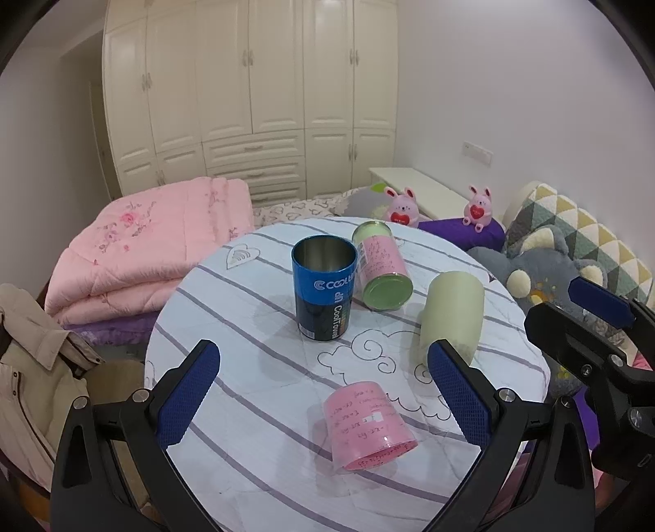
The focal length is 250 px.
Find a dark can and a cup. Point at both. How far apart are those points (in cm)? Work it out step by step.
Dark can: pixel (324, 259), depth ≈ 27.8 cm
Cup: pixel (369, 435), depth ≈ 15.0 cm
Gap across the image ≈ 13.3 cm
Depth gap = 27.8 - 15.0 = 12.8 cm
Total distance = √(gap across the image² + depth gap²) = √(13.3² + 12.8²) = 18.5 cm
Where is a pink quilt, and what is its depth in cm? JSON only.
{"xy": [123, 267], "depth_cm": 64.4}
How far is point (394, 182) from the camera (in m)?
1.447
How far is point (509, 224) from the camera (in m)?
0.796
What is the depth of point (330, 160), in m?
1.917
